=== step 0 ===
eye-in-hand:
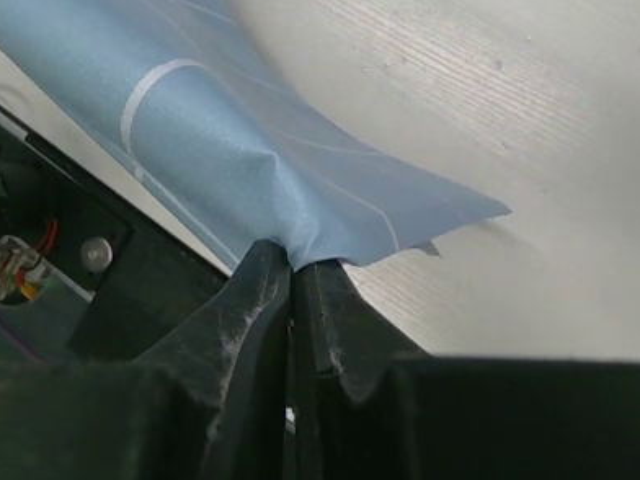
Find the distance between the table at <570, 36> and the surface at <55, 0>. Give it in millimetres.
roughly 380 millimetres
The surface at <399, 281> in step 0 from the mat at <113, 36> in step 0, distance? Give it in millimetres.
roughly 355 millimetres
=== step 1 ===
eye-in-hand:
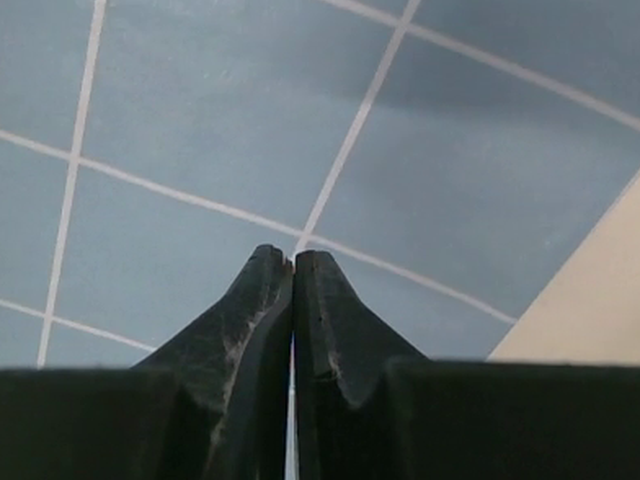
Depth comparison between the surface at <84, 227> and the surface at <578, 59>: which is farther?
the surface at <84, 227>
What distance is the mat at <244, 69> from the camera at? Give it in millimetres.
roughly 194 millimetres
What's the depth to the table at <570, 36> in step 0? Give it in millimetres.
roughly 442 millimetres
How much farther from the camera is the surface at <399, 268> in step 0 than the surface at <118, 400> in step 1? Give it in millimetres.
452 millimetres
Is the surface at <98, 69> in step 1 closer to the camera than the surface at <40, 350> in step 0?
yes
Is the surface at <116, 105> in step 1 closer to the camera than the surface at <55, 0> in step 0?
no
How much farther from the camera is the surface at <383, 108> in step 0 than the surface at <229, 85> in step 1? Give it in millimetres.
281 millimetres
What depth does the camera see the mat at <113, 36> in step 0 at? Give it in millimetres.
roughly 161 millimetres
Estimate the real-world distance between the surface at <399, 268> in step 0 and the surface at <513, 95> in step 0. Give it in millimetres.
roughly 151 millimetres
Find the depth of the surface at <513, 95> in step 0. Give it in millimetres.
roughly 455 millimetres
